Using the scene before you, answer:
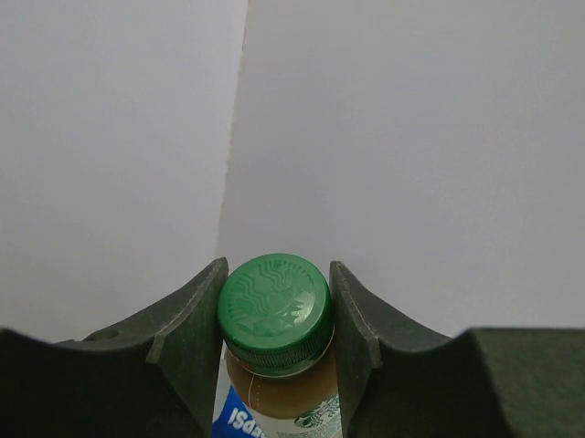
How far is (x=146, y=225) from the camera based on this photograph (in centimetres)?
42.4

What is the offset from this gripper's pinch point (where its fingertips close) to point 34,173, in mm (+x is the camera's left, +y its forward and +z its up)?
(204, 136, 59)

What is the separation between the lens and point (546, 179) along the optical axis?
1.125ft

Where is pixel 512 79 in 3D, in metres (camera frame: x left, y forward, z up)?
(-0.202, 0.330, 0.134)

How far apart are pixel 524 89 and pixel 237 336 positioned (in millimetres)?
354

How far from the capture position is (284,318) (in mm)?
115

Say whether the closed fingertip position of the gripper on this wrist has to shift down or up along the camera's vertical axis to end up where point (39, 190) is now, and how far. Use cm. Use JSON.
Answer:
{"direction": "up", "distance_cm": 4.7}

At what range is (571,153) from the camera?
1.071ft

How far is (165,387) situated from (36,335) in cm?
36.6

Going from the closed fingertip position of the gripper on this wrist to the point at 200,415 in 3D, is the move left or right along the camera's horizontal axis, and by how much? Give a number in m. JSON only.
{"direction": "left", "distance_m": 0.020}

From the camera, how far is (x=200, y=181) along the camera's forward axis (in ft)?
1.568

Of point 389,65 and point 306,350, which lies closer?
point 306,350

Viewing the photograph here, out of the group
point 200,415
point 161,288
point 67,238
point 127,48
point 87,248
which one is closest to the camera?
point 200,415

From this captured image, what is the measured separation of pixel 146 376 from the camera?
0.065m

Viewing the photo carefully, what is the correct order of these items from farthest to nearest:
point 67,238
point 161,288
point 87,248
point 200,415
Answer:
point 161,288 > point 87,248 > point 67,238 > point 200,415

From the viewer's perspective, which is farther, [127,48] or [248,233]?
[248,233]

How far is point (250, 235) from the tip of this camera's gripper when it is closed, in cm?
39.4

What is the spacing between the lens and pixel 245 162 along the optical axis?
1.633ft

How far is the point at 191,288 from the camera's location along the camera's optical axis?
109 millimetres

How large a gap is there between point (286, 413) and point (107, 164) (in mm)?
303

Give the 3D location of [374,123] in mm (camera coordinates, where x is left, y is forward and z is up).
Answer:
(-88, 402, 112)

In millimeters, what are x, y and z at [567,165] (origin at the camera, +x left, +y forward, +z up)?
(-254, 331, 54)

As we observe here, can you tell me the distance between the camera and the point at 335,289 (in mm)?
121

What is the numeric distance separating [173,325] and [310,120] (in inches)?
15.13

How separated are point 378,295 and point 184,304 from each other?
0.409 meters

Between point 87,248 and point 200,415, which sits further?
point 87,248

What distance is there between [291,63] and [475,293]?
34.3cm
